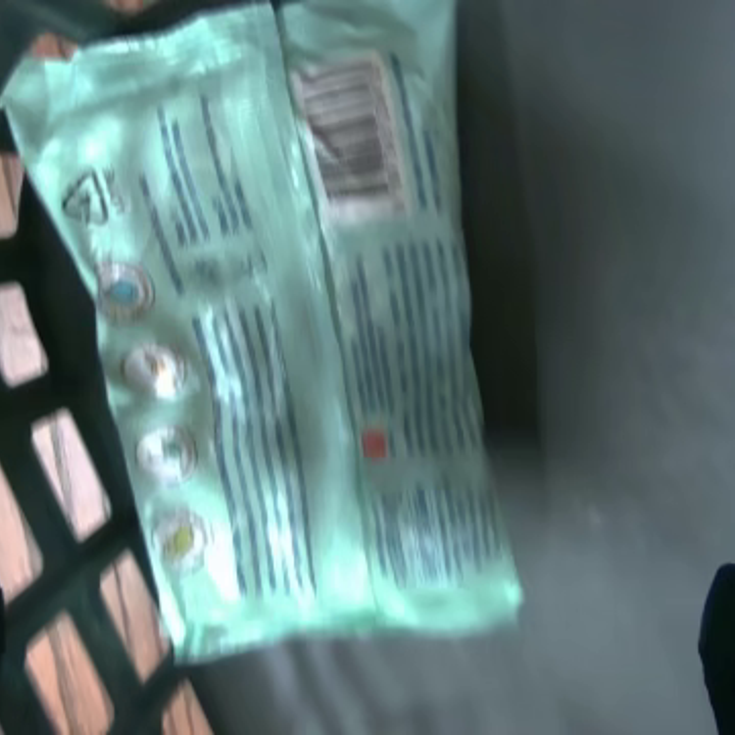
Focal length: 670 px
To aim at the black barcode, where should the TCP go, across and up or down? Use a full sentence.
In its own frame, the gripper should go toward the black barcode by 0.1 cm to the right and 6.5 cm up.
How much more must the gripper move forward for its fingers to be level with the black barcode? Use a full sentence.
Along where the gripper points, the separation between its tips and the black barcode is 5.5 cm.
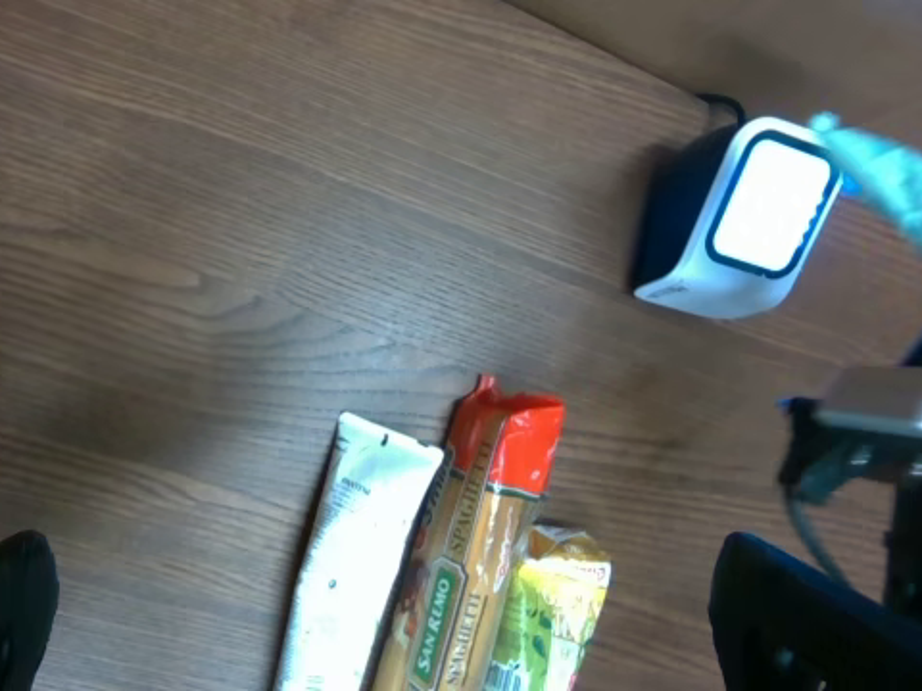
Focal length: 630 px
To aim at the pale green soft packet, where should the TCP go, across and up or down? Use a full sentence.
In its own frame, the gripper should go toward the pale green soft packet by 24.8 cm to the right and 1.2 cm up.
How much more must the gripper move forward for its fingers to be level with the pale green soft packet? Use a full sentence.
Along where the gripper points, the separation between its tips and the pale green soft packet is 21.3 cm.
